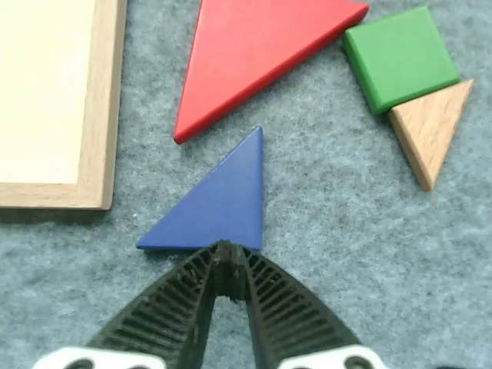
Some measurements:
- How broad is the green square seen at (x=400, y=61)? Measure in metres. Number only.
= 0.036
- How far into the scene is the orange triangle seen at (x=424, y=121), counting from the camera? Measure in metres. Number only.
= 0.132
